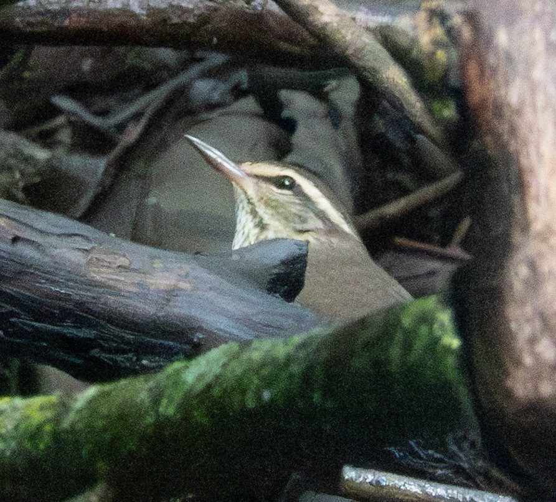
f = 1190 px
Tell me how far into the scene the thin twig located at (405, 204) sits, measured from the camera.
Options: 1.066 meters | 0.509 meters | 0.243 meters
0.243 meters
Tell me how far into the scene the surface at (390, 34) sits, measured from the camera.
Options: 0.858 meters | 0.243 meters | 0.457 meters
0.243 meters
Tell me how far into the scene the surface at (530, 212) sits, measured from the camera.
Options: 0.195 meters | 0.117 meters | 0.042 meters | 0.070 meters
0.195 meters
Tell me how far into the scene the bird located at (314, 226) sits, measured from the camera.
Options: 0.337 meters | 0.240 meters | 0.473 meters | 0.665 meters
0.240 meters
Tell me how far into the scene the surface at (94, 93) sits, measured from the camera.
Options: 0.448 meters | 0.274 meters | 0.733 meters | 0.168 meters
0.274 meters
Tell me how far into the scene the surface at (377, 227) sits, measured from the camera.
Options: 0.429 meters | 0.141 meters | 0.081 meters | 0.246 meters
0.246 meters
